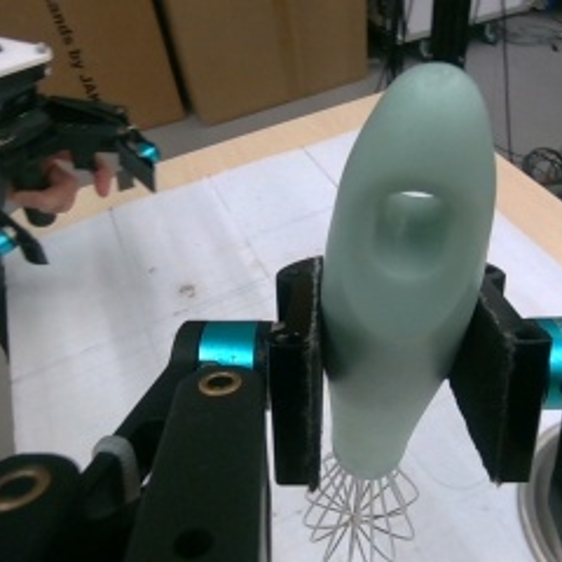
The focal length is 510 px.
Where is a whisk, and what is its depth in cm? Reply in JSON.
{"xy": [413, 214], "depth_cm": 7.5}
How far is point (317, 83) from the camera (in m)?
2.101
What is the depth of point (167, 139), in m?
1.946
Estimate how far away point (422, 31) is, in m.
2.121
